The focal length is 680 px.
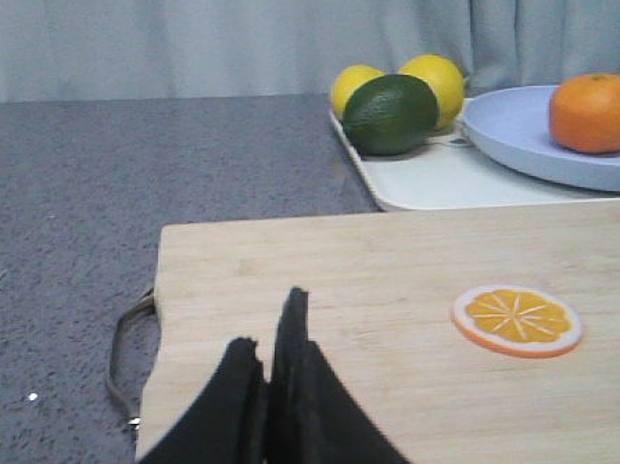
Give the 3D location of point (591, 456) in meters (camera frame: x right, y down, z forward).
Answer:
(0.100, 0.080, 0.249)

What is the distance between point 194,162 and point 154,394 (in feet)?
1.060

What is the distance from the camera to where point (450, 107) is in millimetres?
610

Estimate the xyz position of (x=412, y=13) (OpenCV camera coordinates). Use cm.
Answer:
(11.2, -24.1, 75.8)

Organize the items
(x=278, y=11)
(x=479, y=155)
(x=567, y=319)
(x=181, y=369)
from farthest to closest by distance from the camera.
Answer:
(x=278, y=11), (x=479, y=155), (x=567, y=319), (x=181, y=369)

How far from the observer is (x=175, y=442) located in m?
0.083

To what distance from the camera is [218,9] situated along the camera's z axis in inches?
28.28

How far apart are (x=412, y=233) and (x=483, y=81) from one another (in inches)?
17.64

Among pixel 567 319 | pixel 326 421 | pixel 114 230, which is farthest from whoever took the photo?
pixel 114 230

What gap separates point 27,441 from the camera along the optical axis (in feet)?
0.878

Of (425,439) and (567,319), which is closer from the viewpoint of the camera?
(425,439)

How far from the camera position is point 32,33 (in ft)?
2.277

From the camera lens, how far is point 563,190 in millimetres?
511

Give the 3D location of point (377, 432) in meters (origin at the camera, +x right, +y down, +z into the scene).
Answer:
(0.009, 0.026, 0.089)

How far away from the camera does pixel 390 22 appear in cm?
75.8

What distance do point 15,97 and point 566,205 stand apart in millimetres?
566

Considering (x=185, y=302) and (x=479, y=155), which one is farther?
(x=479, y=155)

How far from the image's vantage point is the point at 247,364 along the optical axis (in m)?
0.110

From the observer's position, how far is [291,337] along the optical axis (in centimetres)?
12.1

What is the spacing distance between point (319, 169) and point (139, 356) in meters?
0.272

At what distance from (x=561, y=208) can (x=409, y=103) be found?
15.6cm

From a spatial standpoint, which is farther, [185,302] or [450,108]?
[450,108]
